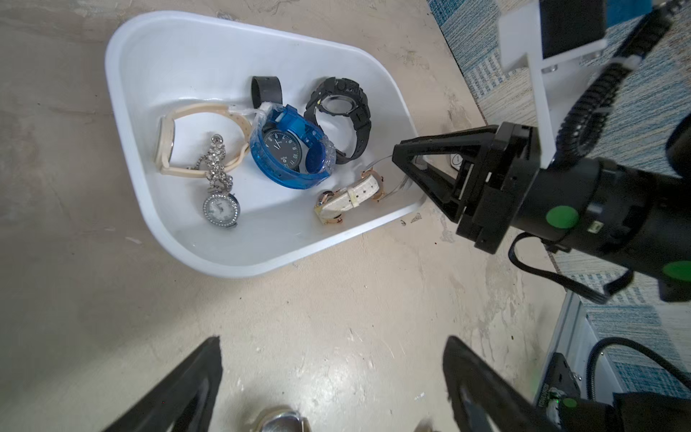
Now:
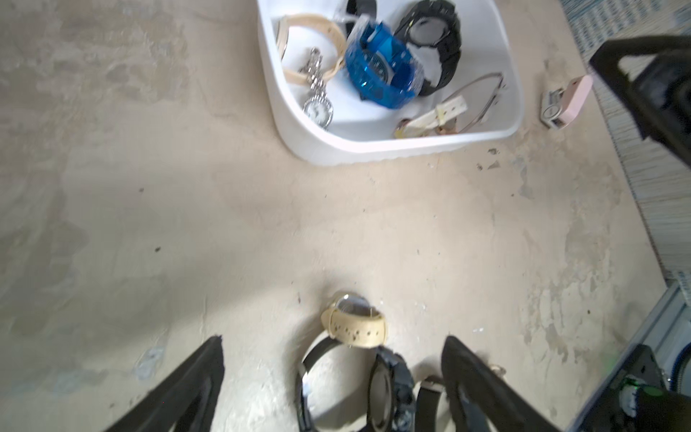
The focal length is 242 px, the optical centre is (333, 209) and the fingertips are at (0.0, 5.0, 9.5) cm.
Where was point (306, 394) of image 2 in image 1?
out of view
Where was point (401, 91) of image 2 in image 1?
[313, 174]
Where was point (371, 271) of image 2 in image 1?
[300, 371]
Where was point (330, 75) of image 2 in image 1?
[235, 165]
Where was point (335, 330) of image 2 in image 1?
out of view
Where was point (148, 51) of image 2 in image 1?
out of view
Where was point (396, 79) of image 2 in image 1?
[310, 156]
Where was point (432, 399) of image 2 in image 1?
out of view
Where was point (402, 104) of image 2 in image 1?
[318, 183]
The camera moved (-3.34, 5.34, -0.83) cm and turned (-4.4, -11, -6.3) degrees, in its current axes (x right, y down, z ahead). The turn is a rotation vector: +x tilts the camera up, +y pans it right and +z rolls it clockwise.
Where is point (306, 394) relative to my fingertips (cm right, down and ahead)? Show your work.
In image 1: out of view, so can't triangulate
Depth by eye ≈ 15.7 cm
Right of the camera ≈ -1.8 cm
Down from the camera ≈ 11.2 cm
From the fingertips = (right, down, depth) − fingertips = (-1.8, 11.2, 15.7) − (0.0, 5.0, 9.5) = (-1.8, 6.2, 6.2) cm
Is that point where the fingertips would close? no
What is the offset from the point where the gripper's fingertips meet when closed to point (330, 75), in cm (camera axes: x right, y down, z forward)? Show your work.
In image 1: (235, 165)
Lens distortion: small, but non-square pixels can throw off triangulation
Depth by eye ≈ 21.3 cm
Right of the camera ≈ -0.2 cm
Down from the camera ≈ -11.0 cm
From the fingertips = (right, down, depth) − fingertips = (-0.2, -11.0, 21.3) − (0.0, 5.0, 9.5) = (-0.2, -16.0, 11.8) cm
Is that point where the fingertips would close? no
